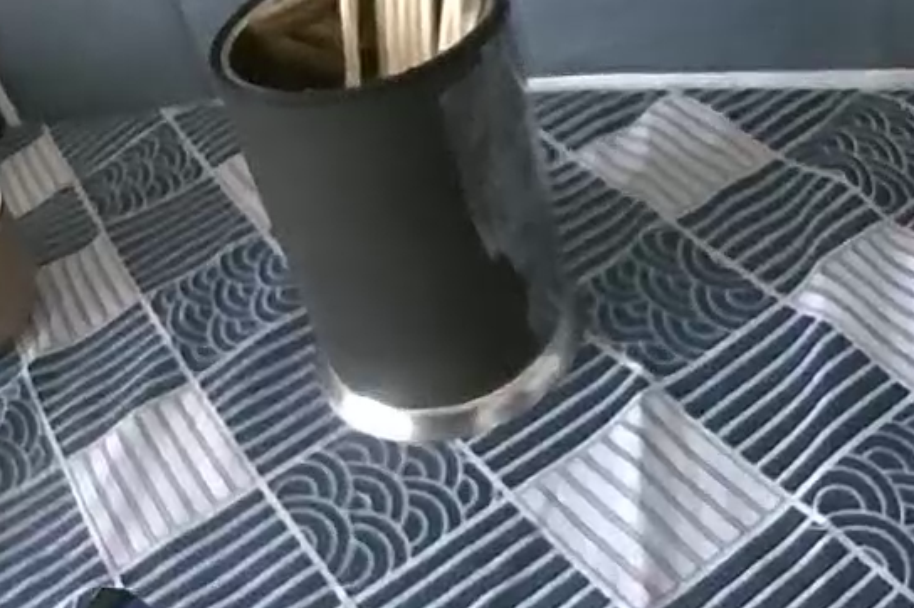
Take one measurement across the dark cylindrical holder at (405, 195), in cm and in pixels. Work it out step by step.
True size ≈ 10.1 cm
Edges: (270, 225), (542, 170)
Size in pixels = √((542 - 270)² + (225 - 170)²) = 278 px
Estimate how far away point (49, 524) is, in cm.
40.9
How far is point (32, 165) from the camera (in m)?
0.621
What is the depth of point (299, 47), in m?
0.382
